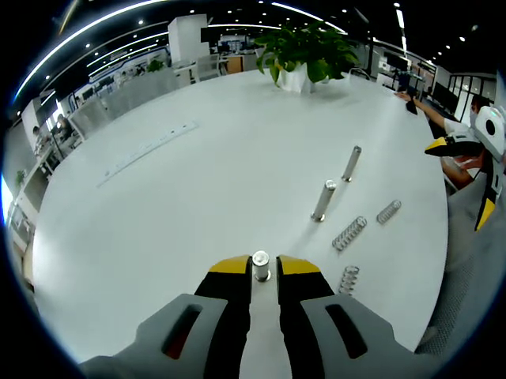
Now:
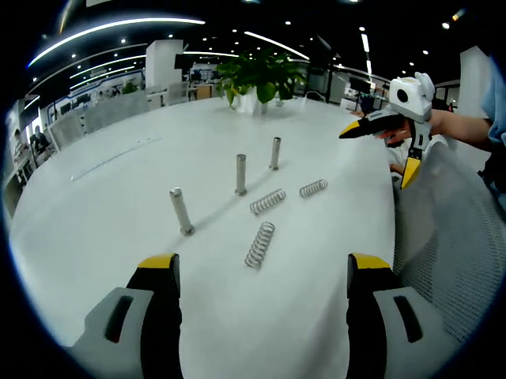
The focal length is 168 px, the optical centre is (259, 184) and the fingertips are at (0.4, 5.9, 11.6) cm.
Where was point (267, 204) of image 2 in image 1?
[350, 237]
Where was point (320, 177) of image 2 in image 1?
[394, 198]
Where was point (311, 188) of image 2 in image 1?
[388, 212]
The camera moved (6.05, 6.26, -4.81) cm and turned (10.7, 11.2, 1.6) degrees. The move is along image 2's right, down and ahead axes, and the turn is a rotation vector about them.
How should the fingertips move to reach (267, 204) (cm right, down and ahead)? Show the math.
In image 1: (350, 237)
Lens distortion: too large to triangulate
Estimated depth ≈ 22.2 cm
Right of the camera = (x - centre x) * depth / focal length = (267 - 259) * 22.2 / 168 = 1.1 cm
Down from the camera = (y - centre y) * depth / focal length = (204 - 184) * 22.2 / 168 = 2.6 cm
Offset = (right, down, depth) - fingertips = (1.1, 2.6, 22.2) - (0.4, 5.9, 11.6) = (0.7, -3.3, 10.6) cm
Would closing now pinch that exact spot? no
